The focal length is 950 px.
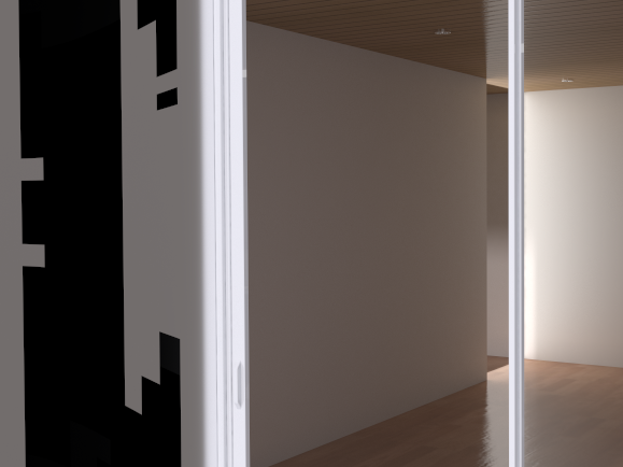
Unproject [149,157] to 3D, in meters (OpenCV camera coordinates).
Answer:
(-0.61, -0.29, 3.66)

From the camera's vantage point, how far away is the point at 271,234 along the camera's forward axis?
5897mm

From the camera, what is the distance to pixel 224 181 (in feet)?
11.4

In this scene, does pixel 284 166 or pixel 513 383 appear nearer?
pixel 513 383

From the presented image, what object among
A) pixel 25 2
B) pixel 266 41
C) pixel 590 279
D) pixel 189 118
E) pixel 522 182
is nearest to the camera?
pixel 522 182

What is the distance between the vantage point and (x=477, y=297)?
8331 millimetres

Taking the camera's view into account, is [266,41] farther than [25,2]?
Yes

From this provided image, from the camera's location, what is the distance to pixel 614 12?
5332mm

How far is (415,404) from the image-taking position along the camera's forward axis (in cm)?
744

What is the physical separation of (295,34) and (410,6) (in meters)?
1.06

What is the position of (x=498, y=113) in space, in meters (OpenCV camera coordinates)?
(1.92, -1.23, 9.66)

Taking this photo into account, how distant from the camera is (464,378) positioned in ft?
26.7

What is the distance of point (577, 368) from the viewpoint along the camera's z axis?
9005mm

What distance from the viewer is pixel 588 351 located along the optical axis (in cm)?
921

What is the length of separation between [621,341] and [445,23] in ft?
15.0

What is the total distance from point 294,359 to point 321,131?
1.50m

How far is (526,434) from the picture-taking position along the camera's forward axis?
657 cm

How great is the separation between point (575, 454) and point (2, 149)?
396 centimetres

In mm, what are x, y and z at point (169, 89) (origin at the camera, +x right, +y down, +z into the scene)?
(-527, -536, 3588)

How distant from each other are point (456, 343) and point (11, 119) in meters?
4.84

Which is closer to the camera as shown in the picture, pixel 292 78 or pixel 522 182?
pixel 522 182

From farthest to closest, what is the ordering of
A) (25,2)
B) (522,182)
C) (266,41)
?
(266,41) > (25,2) > (522,182)

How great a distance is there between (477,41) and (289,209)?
173 cm
